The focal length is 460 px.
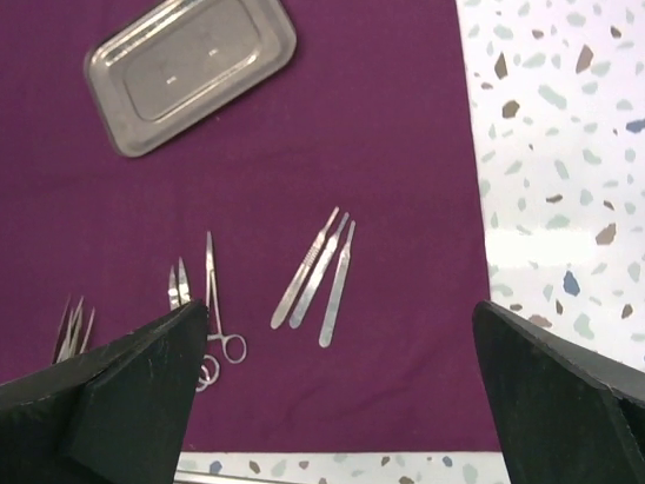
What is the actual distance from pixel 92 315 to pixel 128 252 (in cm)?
8.1

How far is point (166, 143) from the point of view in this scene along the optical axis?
53.6 cm

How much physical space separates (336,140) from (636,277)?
0.996ft

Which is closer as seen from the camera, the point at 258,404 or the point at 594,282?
the point at 594,282

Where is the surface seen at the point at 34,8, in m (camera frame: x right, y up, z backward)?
(-0.380, 0.307, -0.633)

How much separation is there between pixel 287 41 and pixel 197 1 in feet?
0.445

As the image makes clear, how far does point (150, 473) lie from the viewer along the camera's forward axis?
0.345ft

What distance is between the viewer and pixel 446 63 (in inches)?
18.10

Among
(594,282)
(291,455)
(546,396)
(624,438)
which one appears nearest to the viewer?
(624,438)

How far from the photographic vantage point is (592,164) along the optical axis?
0.406 meters

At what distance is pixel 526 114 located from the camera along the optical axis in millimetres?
430

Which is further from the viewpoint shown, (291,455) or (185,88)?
(185,88)

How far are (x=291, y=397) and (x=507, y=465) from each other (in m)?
0.352

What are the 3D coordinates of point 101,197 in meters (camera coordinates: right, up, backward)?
(-0.257, 0.052, -0.550)

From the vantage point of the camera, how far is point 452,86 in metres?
0.454

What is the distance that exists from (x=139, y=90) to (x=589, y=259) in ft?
1.698

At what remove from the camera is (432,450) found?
0.403 m

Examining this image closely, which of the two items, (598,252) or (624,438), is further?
(598,252)

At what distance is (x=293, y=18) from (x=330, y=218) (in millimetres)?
234

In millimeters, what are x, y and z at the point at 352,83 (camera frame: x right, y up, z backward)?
(31, 165, -484)

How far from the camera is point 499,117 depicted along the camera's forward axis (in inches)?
17.18

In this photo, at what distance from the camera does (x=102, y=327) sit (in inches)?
20.46

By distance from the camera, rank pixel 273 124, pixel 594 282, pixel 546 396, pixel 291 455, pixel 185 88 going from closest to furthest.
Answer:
1. pixel 546 396
2. pixel 594 282
3. pixel 291 455
4. pixel 273 124
5. pixel 185 88
